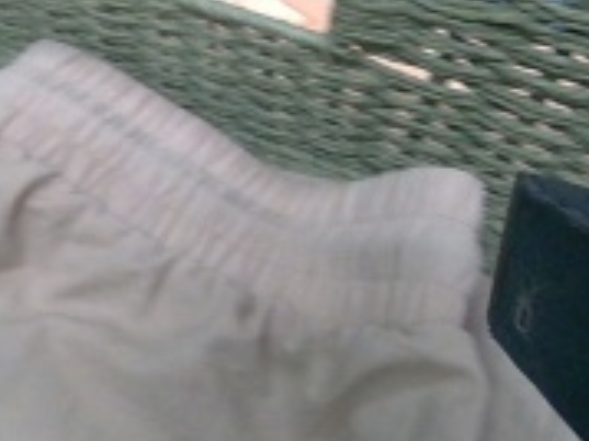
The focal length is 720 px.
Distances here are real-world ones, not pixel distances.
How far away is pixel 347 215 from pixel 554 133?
0.062 m

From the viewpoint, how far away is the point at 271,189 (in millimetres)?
236

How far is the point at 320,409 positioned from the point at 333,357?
0.58 inches

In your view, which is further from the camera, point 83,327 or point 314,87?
point 314,87

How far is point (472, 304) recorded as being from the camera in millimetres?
193

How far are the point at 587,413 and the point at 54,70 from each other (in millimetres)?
200

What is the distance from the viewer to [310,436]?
200mm

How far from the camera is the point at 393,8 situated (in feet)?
0.650

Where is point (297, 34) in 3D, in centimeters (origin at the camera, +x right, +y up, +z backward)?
(0.0, 5.8, -22.4)

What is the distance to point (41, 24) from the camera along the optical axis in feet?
0.908

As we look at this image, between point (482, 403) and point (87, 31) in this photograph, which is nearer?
point (482, 403)

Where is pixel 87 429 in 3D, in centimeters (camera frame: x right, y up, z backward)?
(-5.8, -5.8, -19.4)

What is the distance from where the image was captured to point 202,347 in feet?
0.667

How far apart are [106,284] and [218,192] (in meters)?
0.047

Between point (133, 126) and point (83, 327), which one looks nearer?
point (83, 327)

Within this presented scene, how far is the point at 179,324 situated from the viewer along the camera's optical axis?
20.7cm

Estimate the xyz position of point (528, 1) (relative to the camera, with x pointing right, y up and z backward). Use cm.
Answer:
(5.5, 5.3, -18.4)

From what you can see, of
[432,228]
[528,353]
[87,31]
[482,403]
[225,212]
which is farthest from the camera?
[87,31]

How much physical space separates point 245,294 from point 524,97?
95 millimetres

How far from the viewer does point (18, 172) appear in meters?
0.211

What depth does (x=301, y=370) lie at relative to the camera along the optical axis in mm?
202

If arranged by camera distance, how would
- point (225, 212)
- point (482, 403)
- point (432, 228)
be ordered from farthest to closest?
point (225, 212) > point (432, 228) > point (482, 403)
